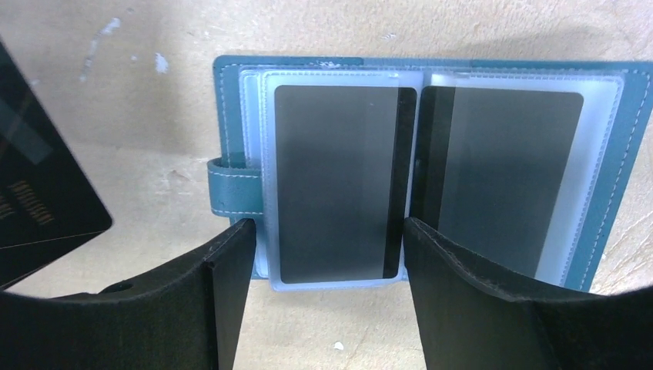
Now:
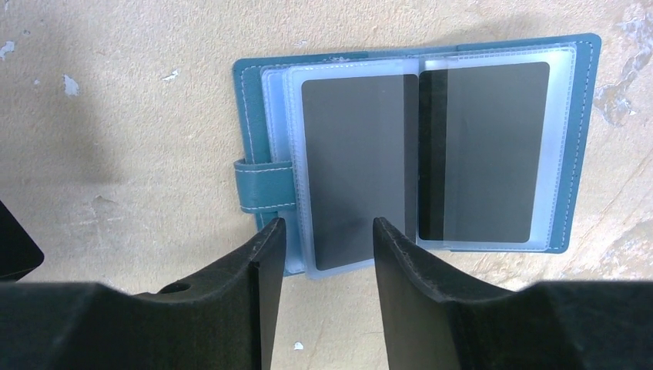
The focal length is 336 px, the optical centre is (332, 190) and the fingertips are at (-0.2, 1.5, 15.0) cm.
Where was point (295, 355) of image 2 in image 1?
[334, 354]
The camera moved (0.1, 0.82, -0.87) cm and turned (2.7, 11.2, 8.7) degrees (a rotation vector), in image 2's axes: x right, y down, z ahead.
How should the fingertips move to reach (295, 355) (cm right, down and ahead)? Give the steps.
Match in image 1: (334, 354)
Lens distortion: small
Without the rotation = (334, 354) rotated by (-2.7, -11.2, -8.7) degrees = (294, 379)
Shift in y = 379 − 355 = 24 px
Pixels from centre = 379 − 190 = 189 px
Depth = (focal length × move down − pixels from centre × move ahead) ÷ shift = (336 × 0.82 − 189 × (-0.87)) ÷ 24 = (275.52 − (-164.43)) ÷ 24 = 439.95 ÷ 24 = 18.3 cm
Right of the camera = (x − centre x) × depth ÷ focal length = (295 − 332) × 18.3 ÷ 336 = -2.0 cm
Down from the camera = (y − centre y) × depth ÷ focal length = (355 − 190) × 18.3 ÷ 336 = 9.0 cm
From the fingertips = (right, down, depth) − fingertips = (-2.0, 9.0, 18.3) − (-0.2, 1.5, 15.0) = (-1.8, 7.5, 3.3) cm
Between the fingers? no
